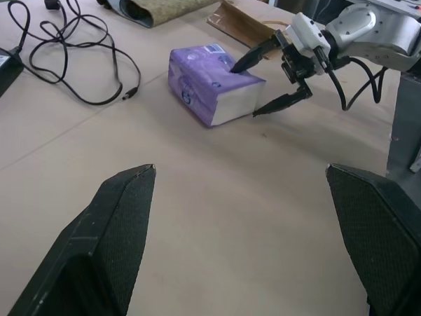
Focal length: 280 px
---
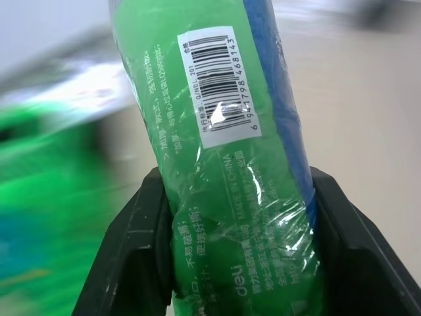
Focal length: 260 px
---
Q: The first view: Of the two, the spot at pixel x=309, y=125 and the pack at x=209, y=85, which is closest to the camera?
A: the pack at x=209, y=85
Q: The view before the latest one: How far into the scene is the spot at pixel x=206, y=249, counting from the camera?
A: 263 millimeters
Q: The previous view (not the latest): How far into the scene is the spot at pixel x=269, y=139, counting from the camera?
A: 399 millimeters
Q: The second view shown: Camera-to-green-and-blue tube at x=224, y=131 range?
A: 61 millimeters
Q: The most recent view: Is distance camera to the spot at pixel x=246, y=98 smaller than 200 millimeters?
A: yes
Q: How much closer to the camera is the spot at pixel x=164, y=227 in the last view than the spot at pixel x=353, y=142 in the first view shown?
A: 365 millimeters
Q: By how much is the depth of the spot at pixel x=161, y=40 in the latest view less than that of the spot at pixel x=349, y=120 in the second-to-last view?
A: 400 millimeters
